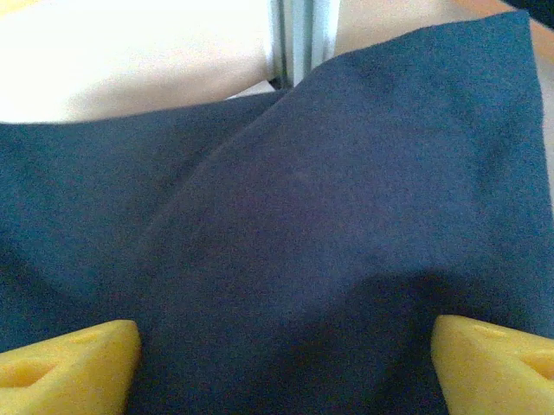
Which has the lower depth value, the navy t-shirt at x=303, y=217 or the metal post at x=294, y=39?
the navy t-shirt
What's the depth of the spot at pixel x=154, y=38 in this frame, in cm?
23 centimetres
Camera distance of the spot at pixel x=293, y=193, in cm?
11 centimetres
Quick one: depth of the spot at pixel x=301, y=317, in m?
0.09 metres
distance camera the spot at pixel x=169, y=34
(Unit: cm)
23 centimetres
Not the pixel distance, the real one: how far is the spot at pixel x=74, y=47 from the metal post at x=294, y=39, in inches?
6 inches
